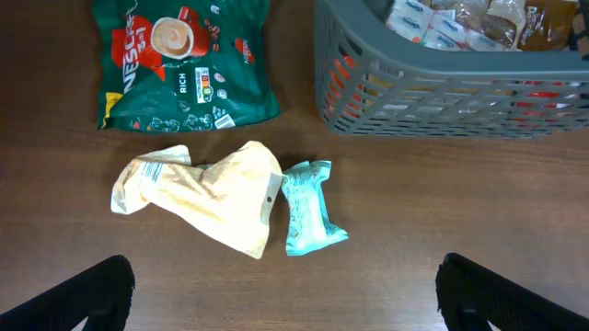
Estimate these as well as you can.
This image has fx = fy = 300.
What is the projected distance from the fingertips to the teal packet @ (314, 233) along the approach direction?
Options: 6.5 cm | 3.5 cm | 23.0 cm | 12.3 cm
23.0 cm

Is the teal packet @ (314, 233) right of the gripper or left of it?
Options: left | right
right

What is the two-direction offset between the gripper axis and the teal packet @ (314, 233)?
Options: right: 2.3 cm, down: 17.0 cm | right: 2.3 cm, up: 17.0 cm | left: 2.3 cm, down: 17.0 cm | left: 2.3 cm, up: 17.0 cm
right: 2.3 cm, down: 17.0 cm

